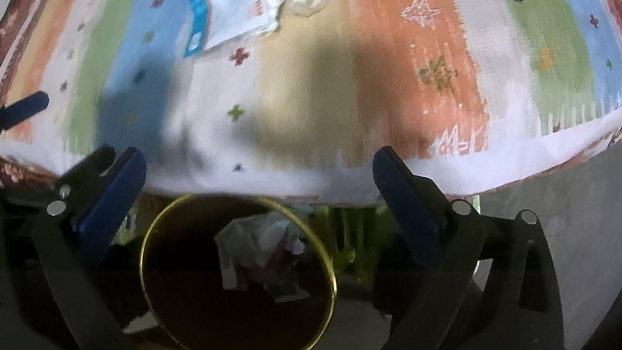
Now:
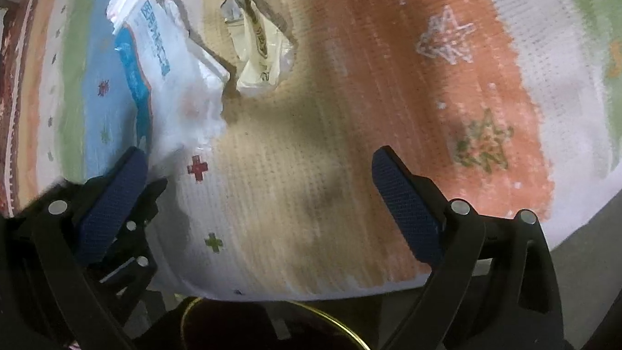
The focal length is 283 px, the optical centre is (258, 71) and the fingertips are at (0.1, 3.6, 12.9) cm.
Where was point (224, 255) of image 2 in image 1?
[241, 123]
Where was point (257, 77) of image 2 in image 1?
[306, 1]
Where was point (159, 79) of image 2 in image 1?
[223, 0]
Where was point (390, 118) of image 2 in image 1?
[380, 45]
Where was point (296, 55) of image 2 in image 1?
out of view
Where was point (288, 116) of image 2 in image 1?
[317, 32]
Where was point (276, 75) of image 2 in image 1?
[316, 5]
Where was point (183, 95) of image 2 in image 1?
[247, 7]
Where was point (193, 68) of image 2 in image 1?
out of view
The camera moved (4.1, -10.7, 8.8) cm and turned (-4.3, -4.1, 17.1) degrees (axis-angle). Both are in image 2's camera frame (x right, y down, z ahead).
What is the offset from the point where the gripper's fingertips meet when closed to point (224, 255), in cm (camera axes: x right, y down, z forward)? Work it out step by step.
In image 1: (241, 123)
Lens distortion: too large to triangulate
Estimated depth ≈ 17.7 cm
Right of the camera ≈ -2.6 cm
Down from the camera ≈ 13.6 cm
Offset = (right, down, depth) − fingertips = (-2.6, 13.6, 17.7) − (0.1, 3.6, 12.9) = (-2.7, 10.0, 4.8) cm
Would the fingertips close on that exact spot? no
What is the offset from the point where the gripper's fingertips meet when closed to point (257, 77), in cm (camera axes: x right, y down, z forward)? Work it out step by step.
In image 1: (306, 1)
Lens distortion: small
Without the rotation = (306, 1) rotated by (4.3, 4.1, -17.1) degrees = (301, -37)
Shift in y = -37 − 77 = -114 px
Pixels from centre = -37 − 71 = -108 px
Depth = (focal length × move down − pixels from centre × move ahead) / shift = (283 × (-10.7) − (-108) × 8.8) / (-114) = (-3028.1 − (-950.4)) / (-114) = -2077.7 / (-114) = 18.2 cm
Right of the camera = (x − centre x) × depth / focal length = (257 − 258) × 18.2 / 283 = -0.1 cm
Down from the camera = (y − centre y) × depth / focal length = (77 − 71) × 18.2 / 283 = 0.4 cm
Offset = (right, down, depth) − fingertips = (-0.1, 0.4, 18.2) − (0.1, 3.6, 12.9) = (-0.2, -3.2, 5.3) cm
Would the fingertips close on that exact spot? no
